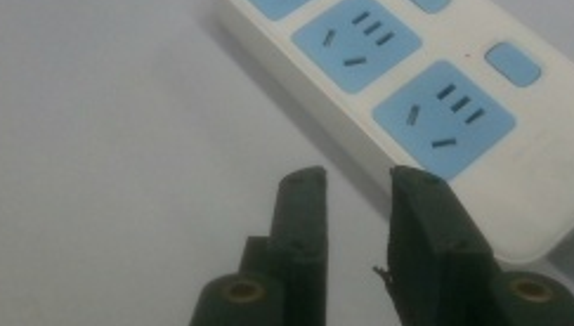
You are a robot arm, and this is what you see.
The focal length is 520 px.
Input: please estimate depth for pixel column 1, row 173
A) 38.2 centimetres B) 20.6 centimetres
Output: B) 20.6 centimetres
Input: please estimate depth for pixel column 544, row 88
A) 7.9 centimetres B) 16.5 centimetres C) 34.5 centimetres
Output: B) 16.5 centimetres
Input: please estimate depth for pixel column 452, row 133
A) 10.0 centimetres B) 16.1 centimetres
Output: B) 16.1 centimetres
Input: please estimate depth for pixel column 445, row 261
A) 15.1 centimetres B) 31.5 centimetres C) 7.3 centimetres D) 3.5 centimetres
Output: C) 7.3 centimetres
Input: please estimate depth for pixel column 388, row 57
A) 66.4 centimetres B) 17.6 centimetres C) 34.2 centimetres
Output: B) 17.6 centimetres
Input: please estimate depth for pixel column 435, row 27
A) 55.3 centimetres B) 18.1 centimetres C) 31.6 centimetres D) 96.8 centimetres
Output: B) 18.1 centimetres
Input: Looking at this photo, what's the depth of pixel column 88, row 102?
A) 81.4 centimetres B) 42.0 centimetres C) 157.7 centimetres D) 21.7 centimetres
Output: D) 21.7 centimetres
